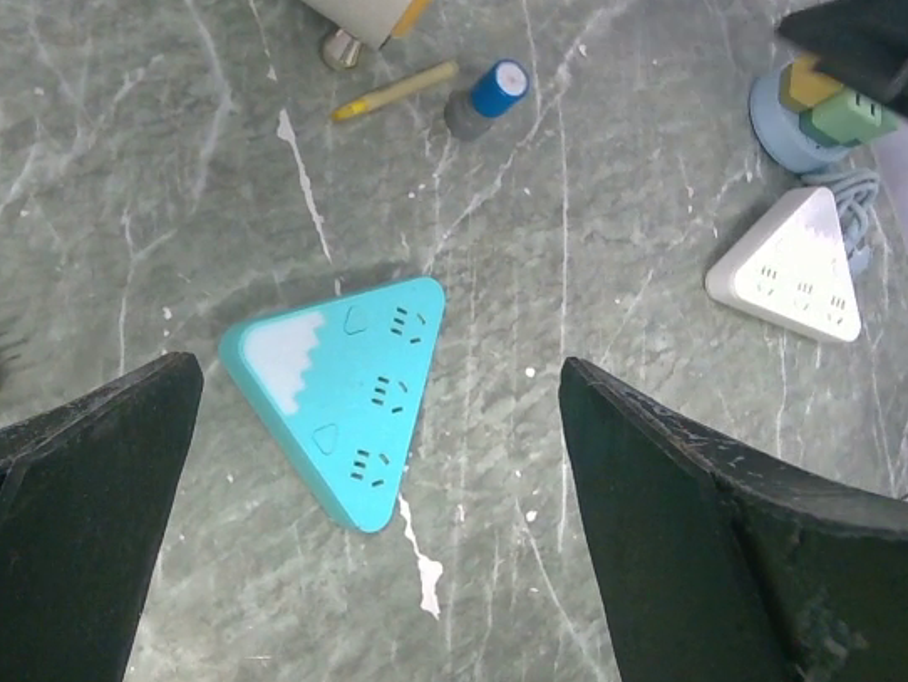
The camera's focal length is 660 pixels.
If you rotated this photo by 180 degrees, would the yellow stick at (444, 72) be the lower of the two, compared with the teal power strip at (332, 374)?
Yes
If the gripper moved left, as seen from its wrist camera, would that carry it toward the teal power strip at (332, 374)?
Yes
